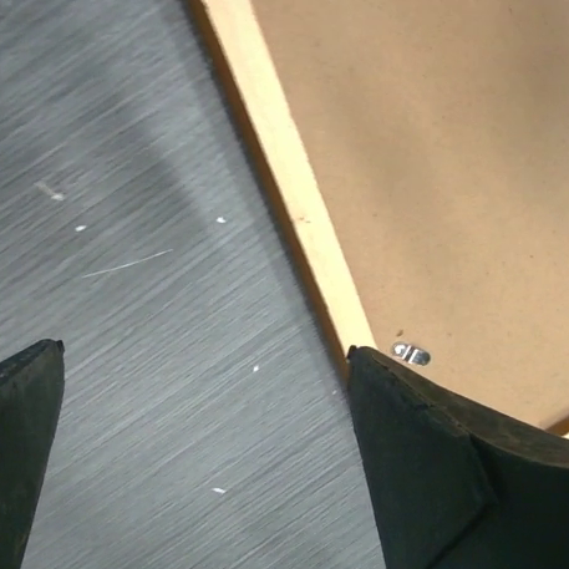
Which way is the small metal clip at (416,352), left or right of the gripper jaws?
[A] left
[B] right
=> [B]
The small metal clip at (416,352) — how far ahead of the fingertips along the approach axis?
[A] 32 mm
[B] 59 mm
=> [B]
